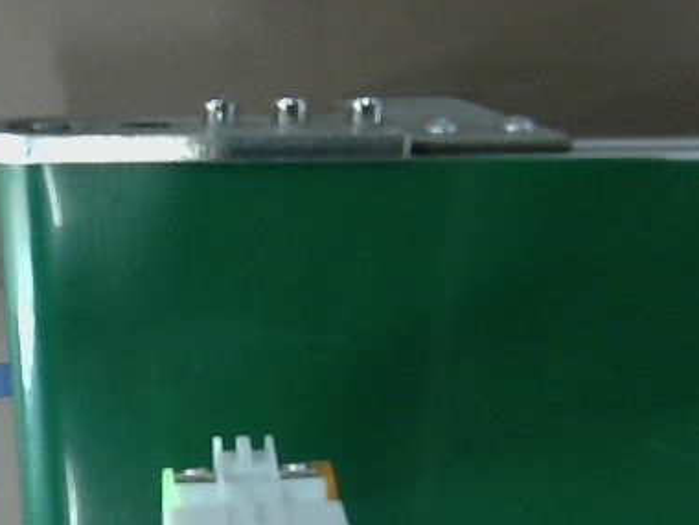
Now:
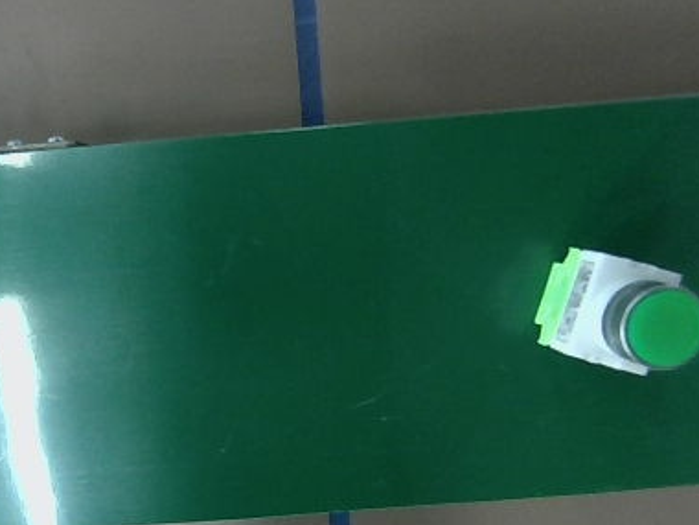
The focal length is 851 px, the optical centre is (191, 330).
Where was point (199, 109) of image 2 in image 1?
[637, 46]
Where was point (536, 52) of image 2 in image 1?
out of view
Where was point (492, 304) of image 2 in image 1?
out of view
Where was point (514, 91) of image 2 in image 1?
out of view
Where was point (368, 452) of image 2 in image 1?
out of view
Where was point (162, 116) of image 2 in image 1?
[575, 53]
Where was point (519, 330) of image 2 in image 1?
out of view
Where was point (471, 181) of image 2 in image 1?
out of view
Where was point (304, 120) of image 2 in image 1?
out of view
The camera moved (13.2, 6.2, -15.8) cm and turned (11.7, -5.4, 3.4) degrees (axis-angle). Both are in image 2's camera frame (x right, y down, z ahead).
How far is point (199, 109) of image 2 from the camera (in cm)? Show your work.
Same point in image 1: (637, 46)
Lens distortion: small
Without the rotation = (637, 46) rotated by (-11.7, 5.4, -3.4) degrees = (706, 191)
Parallax in x = 706 - 199 = 507 px
Pixels from centre = 706 - 191 = 515 px
Depth = (focal length * move right - pixels from centre * move ahead) / parallax = (851 * 13.2 - 515 * (-15.8)) / 507 = (11233.2 - (-8137)) / 507 = 19370.2 / 507 = 38.2 cm
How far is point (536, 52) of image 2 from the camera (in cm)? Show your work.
Same point in image 1: out of view, so can't triangulate
Depth by eye ~ 37.5 cm
